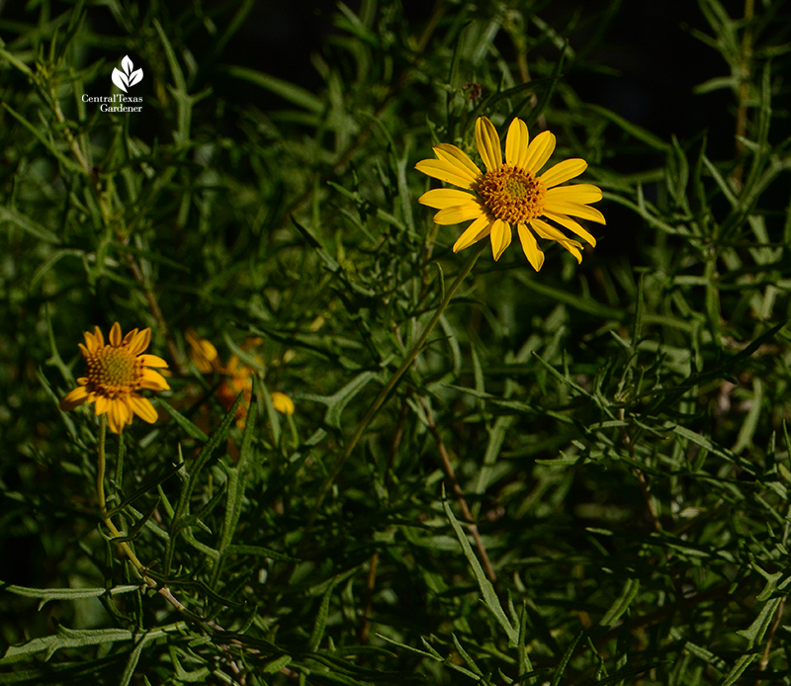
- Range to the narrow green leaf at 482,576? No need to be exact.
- From the look of it, the narrow green leaf at 482,576 is 25 cm from the camera.
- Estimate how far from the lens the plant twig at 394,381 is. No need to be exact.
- The plant twig at 394,381 is at a depth of 25 cm.
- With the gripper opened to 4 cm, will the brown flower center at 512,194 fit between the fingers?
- yes
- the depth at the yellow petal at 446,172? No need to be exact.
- The camera sees the yellow petal at 446,172 at a depth of 25 cm.
